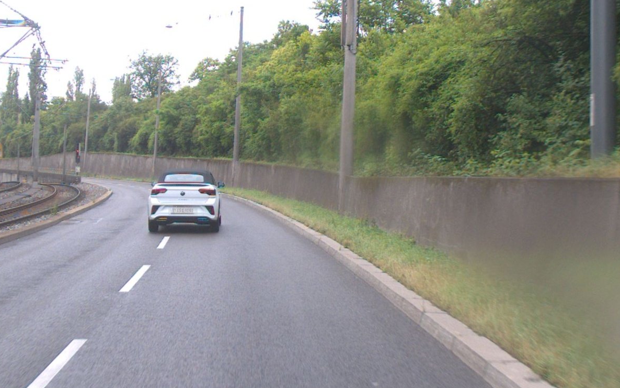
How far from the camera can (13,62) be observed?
29.6m

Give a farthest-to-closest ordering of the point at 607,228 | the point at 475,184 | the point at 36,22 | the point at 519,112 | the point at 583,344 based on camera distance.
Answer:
the point at 36,22 → the point at 519,112 → the point at 475,184 → the point at 607,228 → the point at 583,344

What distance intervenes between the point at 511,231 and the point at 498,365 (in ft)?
15.3

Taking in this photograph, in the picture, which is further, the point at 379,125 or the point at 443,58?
the point at 379,125

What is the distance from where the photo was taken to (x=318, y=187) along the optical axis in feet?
96.6

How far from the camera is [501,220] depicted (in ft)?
36.8

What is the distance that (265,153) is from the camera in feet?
172

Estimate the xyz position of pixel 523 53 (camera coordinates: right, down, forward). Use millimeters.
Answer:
(3837, -2406, 15304)

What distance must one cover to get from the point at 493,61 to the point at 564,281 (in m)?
7.44

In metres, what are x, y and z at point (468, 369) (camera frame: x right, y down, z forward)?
(1.25, 1.32, 6.80)

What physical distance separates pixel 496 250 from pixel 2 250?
9207mm

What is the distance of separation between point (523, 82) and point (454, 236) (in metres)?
3.64

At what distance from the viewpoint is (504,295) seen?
8395mm

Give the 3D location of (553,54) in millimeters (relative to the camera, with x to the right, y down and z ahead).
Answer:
(4575, -2507, 16012)

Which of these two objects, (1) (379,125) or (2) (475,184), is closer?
(2) (475,184)

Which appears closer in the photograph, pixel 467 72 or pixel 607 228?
pixel 607 228

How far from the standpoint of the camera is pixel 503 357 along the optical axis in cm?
646

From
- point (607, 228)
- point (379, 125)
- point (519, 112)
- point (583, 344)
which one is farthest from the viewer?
point (379, 125)

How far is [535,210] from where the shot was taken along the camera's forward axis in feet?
32.8

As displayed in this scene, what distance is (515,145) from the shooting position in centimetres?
1447

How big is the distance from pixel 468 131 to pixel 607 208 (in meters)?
7.64

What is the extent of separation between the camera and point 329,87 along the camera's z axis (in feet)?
127

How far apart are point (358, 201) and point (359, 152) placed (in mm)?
4486
